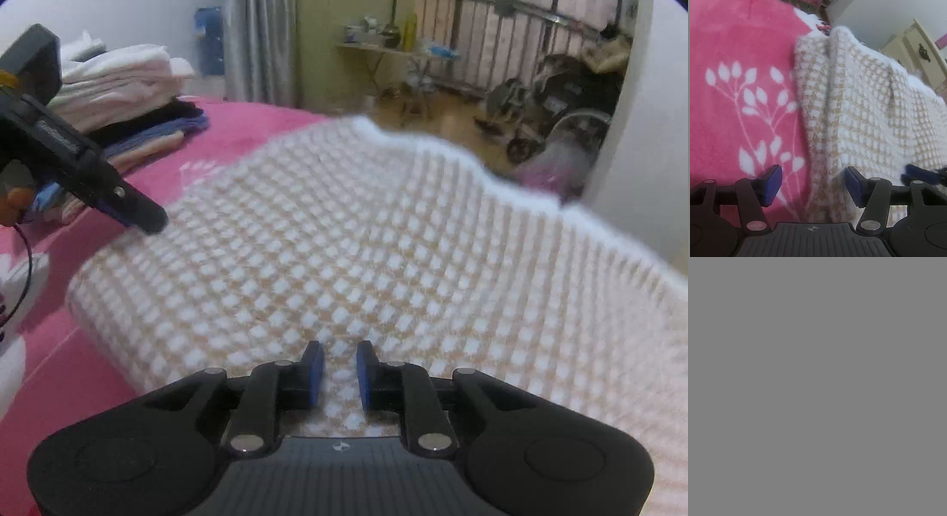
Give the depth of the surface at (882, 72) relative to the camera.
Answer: about 228 mm
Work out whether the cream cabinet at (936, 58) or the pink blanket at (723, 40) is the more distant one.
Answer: the cream cabinet
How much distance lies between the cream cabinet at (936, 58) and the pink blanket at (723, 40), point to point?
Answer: about 1042 mm
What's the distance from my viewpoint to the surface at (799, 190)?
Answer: about 149 mm
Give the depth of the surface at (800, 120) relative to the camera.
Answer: about 175 mm
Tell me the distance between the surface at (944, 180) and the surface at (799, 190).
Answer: about 173 mm
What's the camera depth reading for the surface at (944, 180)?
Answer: about 191 mm
